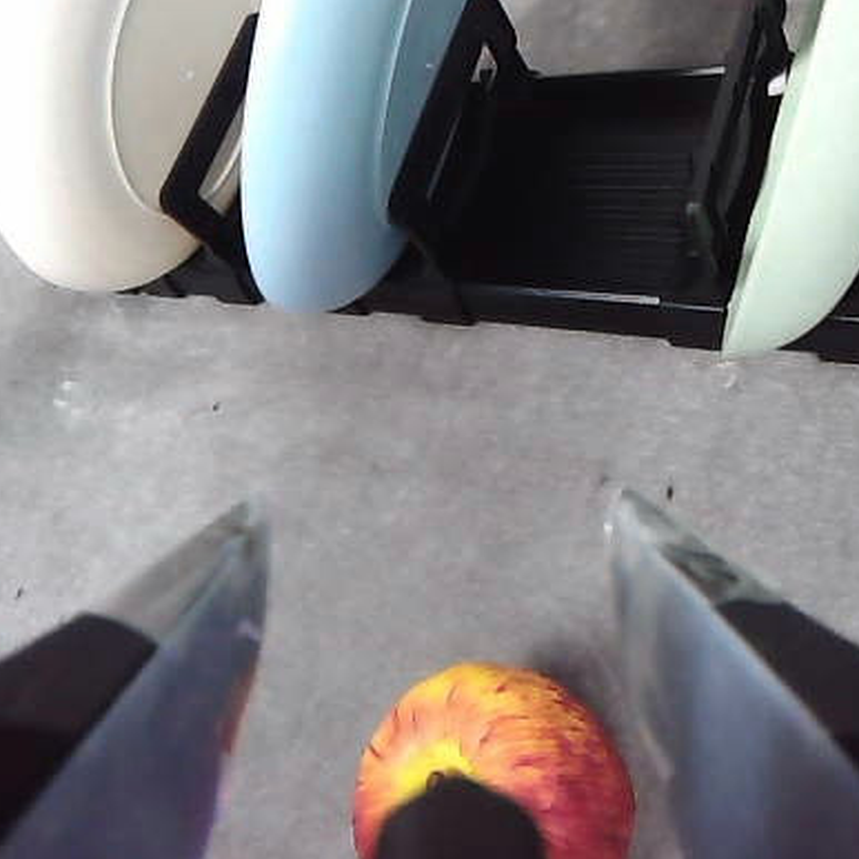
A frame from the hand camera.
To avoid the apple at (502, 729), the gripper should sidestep left.
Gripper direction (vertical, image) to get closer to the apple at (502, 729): down.
